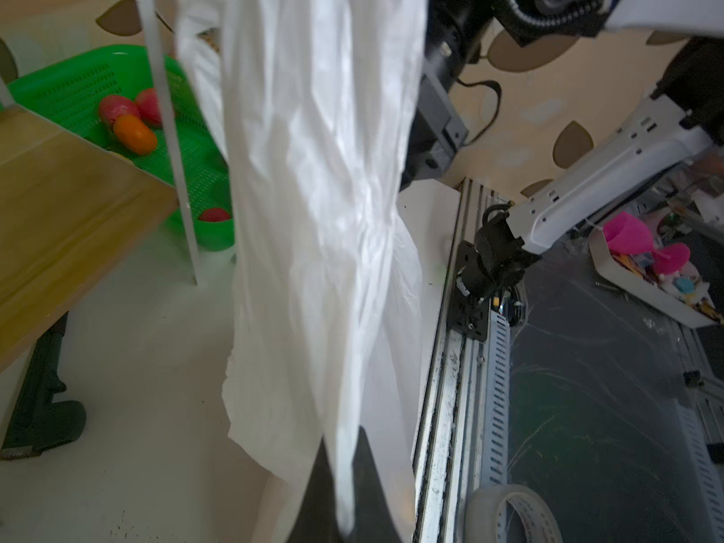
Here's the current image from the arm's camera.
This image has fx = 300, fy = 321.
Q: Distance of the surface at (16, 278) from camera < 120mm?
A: no
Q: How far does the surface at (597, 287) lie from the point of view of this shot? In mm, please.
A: Looks like 692mm.
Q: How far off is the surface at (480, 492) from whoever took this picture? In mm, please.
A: Approximately 388mm.
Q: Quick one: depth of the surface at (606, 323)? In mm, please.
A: The surface at (606, 323) sits about 641mm away.
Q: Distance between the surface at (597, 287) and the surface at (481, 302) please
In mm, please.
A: I get 339mm.
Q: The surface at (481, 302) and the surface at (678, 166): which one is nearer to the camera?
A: It looks like the surface at (678, 166) is nearer.
